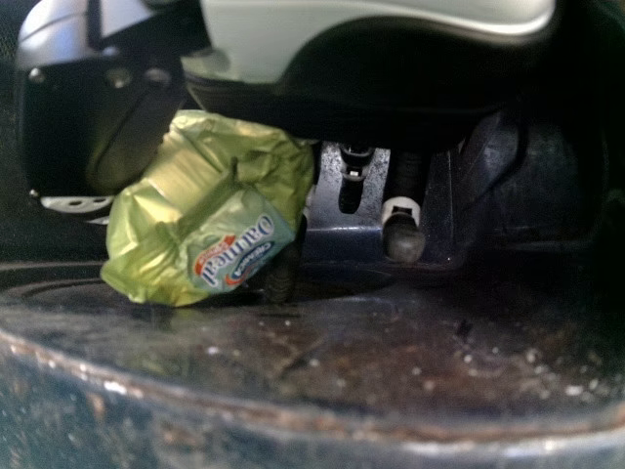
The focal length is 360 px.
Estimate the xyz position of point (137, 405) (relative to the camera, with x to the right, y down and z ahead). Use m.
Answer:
(-0.024, 0.021, 0.036)

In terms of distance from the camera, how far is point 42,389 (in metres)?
0.040

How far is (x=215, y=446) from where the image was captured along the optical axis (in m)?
0.033

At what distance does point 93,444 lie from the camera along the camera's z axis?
0.121 feet

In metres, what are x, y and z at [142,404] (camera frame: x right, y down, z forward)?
(-0.023, 0.020, 0.036)

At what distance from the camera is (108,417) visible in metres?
0.037

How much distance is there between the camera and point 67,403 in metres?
0.038

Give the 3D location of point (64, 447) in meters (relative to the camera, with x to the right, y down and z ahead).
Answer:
(-0.040, 0.032, 0.038)

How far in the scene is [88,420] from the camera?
3.7 centimetres

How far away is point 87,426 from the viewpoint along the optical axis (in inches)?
1.47

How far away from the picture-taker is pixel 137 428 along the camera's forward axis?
1.41 inches

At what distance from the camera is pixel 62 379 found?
0.128 ft
